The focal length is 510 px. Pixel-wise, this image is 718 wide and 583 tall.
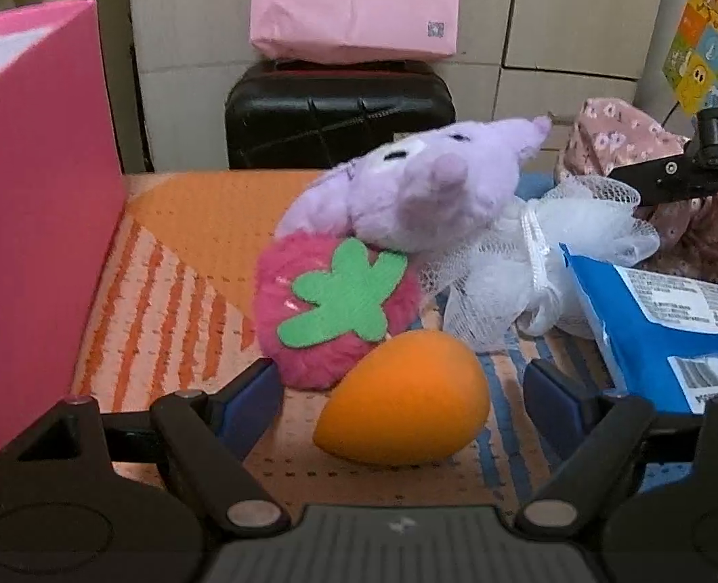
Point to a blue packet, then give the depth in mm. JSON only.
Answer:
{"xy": [690, 334], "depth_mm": 155}

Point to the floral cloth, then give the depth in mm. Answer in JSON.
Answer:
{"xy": [614, 139], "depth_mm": 186}

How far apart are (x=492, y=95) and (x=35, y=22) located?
91.5cm

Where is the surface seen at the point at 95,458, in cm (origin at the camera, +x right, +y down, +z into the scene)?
(-4.4, 2.8, 7.3)

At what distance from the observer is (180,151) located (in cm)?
95.3

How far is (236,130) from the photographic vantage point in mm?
715

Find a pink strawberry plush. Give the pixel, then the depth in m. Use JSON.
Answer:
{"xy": [326, 305], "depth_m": 0.160}

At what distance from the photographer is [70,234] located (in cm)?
17.6

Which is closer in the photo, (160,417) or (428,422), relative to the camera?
(160,417)

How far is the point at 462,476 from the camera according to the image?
0.155 m

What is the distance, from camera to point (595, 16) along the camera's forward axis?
32.41 inches

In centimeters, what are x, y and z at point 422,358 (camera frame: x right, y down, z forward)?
(1.8, 1.9, 14.4)

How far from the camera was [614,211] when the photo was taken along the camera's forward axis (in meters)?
0.176

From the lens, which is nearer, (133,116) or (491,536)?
(491,536)

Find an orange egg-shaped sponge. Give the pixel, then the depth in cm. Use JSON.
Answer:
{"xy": [402, 406], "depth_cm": 13.9}

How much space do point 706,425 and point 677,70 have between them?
2.885 feet

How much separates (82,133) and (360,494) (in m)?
0.178

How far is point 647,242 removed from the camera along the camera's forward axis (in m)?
0.172

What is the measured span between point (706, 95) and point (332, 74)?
1.963 feet

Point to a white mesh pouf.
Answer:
[502, 272]

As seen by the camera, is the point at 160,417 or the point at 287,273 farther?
the point at 287,273

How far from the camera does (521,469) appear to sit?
0.155 meters

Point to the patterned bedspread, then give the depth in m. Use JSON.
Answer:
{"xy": [177, 265], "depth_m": 0.220}
